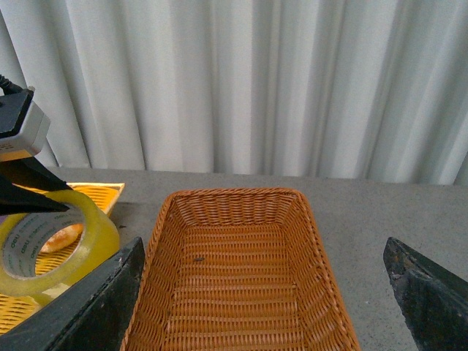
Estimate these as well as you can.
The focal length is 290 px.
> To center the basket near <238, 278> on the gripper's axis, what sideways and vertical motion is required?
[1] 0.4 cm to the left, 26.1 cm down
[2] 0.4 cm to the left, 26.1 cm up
1
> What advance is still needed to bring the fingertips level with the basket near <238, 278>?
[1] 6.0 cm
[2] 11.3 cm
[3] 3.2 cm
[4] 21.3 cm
4
